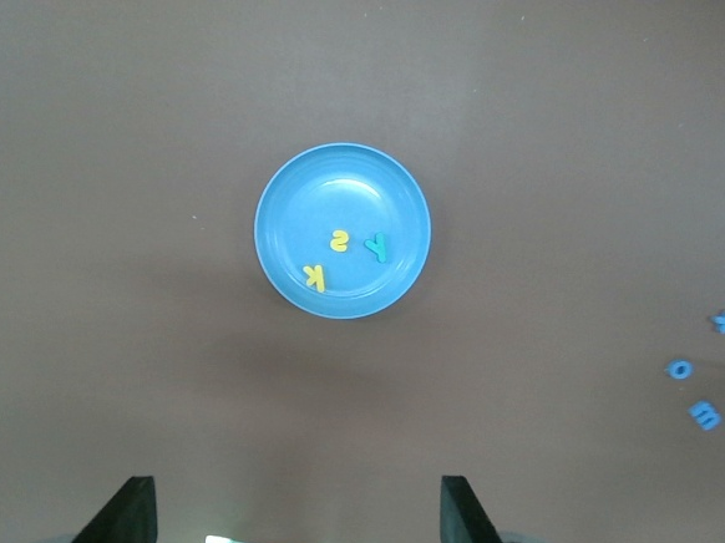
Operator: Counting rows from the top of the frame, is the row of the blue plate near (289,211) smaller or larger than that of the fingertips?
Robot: Smaller
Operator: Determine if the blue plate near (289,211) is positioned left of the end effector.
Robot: Yep
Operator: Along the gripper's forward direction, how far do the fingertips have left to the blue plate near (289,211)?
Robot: 0.402 meters
